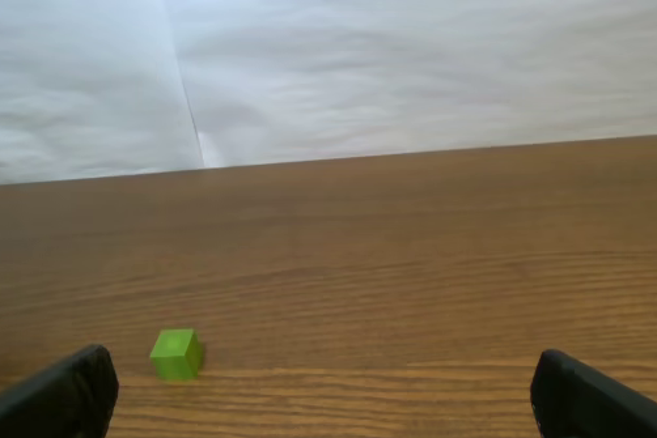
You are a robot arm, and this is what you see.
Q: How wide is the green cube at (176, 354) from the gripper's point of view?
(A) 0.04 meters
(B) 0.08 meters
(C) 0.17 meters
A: (A) 0.04 meters
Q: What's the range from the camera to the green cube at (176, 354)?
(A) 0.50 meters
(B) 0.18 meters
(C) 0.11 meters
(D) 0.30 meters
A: (D) 0.30 meters
